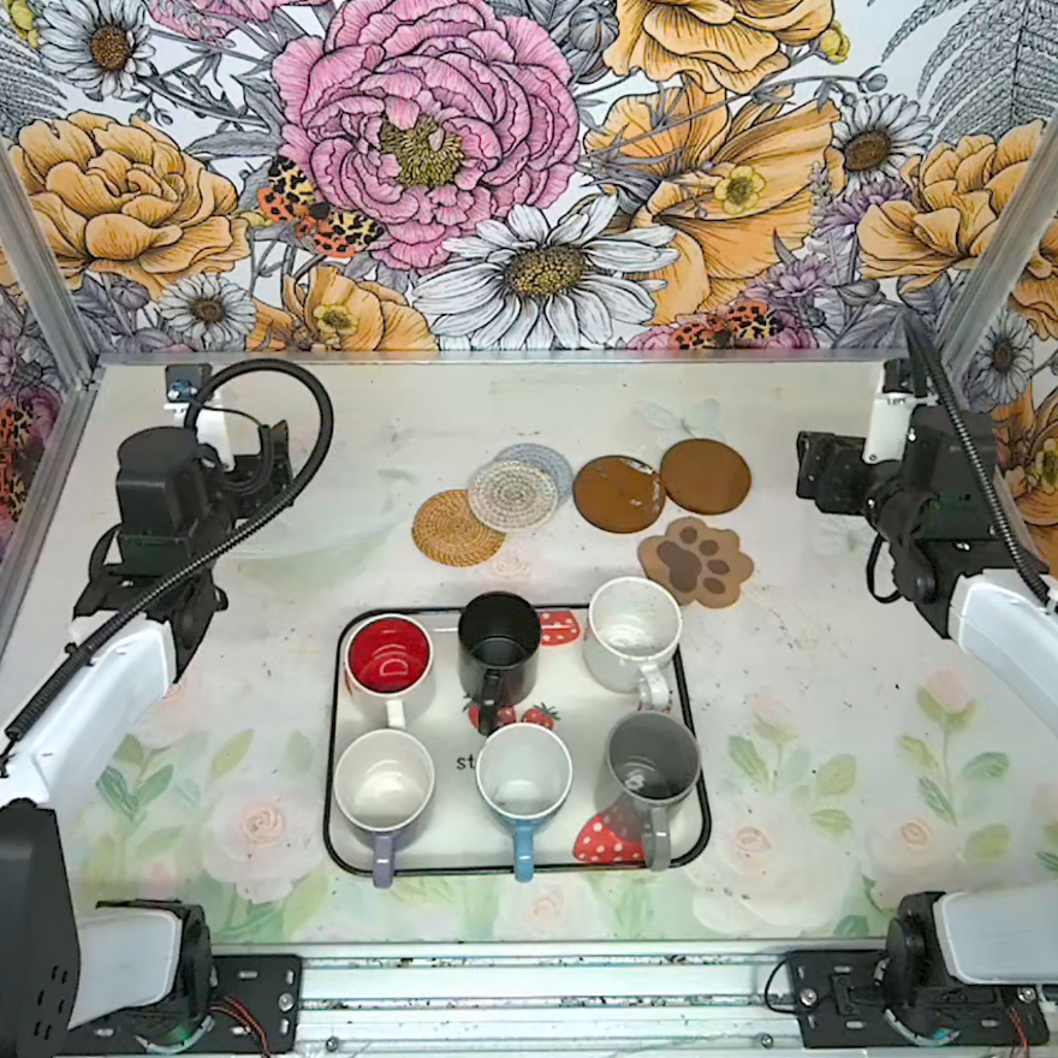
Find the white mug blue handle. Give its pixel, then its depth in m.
(524, 777), 0.858 m
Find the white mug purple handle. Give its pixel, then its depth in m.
(385, 779), 0.860 m
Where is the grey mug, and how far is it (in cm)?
(653, 758), 85.2 cm
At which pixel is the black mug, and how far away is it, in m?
(499, 634), 0.921 m
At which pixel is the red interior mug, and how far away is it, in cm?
(390, 655), 93.2 cm
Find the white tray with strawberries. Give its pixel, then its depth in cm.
(414, 777), 85.4 cm
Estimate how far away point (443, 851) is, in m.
0.829
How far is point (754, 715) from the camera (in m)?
0.921
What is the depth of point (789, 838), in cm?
84.8
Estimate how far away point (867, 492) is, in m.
0.788
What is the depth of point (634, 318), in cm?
125.0
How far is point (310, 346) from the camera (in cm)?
128.7
